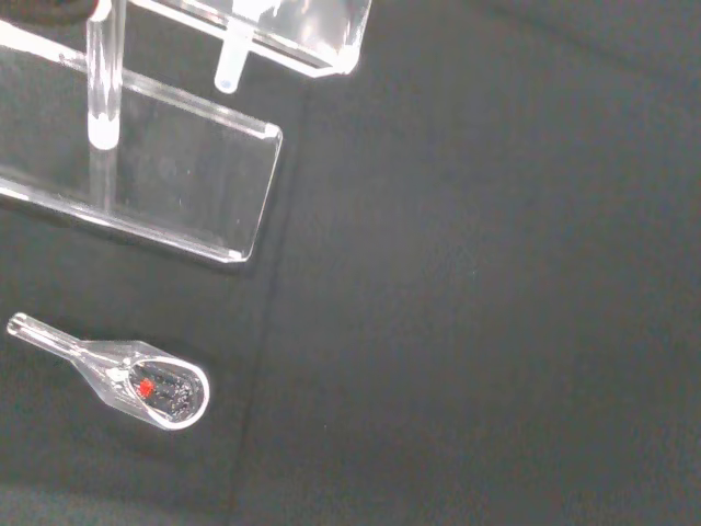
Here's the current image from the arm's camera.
> What's the depth of the surface at column 529, row 273 in this frame (m)? Return JSON.
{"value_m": 0.484}
> I'd like to know how much farther the base plate @ column 164, row 176 is than the surface at column 238, row 23 from where the camera is. Answer in m. Return JSON.
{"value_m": 0.172}
> Which of the surface at column 607, row 81 and the surface at column 271, row 352 is at the greater distance from the camera? Return JSON.
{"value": "surface at column 607, row 81"}
> From where the camera stands, is the surface at column 440, row 410 or the surface at column 15, row 265 closer? Return JSON.
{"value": "surface at column 15, row 265"}
> Depth reading at the surface at column 266, row 430 (m)? Return JSON.
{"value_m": 0.382}
> Please compute the straight-line distance between the base plate @ column 164, row 176 and the surface at column 529, row 273. Answer in m. Return JSON.
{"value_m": 0.260}
